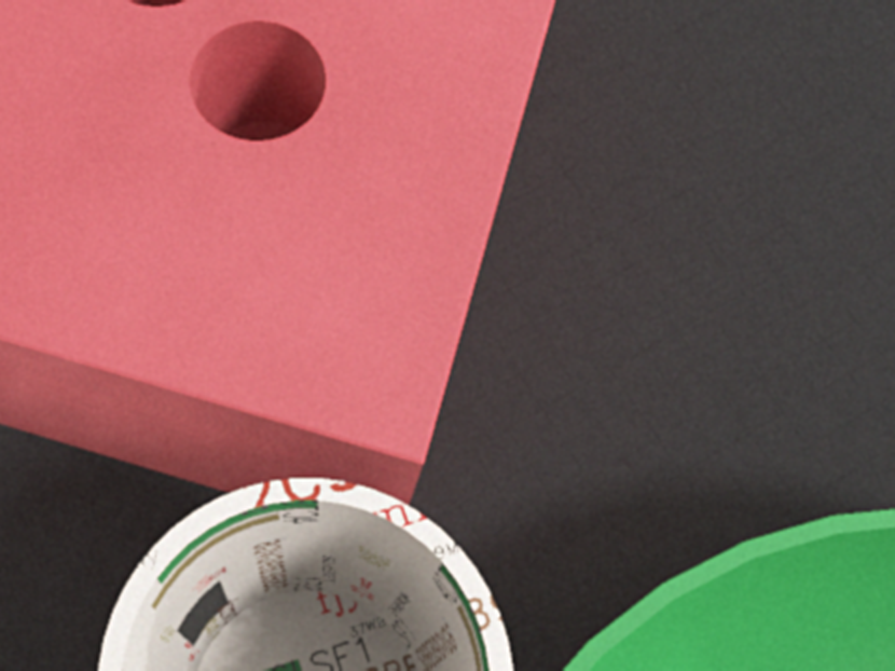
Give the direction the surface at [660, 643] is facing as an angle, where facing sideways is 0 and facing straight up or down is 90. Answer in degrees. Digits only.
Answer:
31
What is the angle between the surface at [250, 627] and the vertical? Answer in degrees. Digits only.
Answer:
90
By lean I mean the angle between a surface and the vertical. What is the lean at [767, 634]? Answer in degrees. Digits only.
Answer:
43
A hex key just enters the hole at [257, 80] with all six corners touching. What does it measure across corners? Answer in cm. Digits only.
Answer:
2.4
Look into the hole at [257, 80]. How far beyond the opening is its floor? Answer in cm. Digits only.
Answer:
3.7
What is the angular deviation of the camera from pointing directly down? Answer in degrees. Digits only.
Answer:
20
